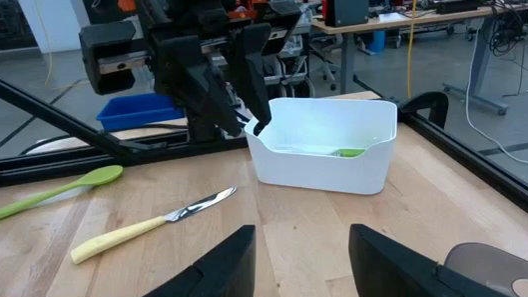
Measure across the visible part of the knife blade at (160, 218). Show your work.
True size ≈ 21.6 cm
Endpoints: (70, 257), (235, 187)
Size in pixels = √((235 - 70)² + (257 - 187)²) = 179 px
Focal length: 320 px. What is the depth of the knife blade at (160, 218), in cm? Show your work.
Distance = focal length · true size / size in pixels = 320 · 21.6 / 179 = 38.6 cm
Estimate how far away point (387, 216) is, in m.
0.39
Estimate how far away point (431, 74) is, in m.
3.35
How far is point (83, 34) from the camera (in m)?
0.20
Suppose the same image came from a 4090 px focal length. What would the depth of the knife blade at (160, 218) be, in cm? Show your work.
Distance = focal length · true size / size in pixels = 4090 · 21.6 / 179 = 493.5 cm
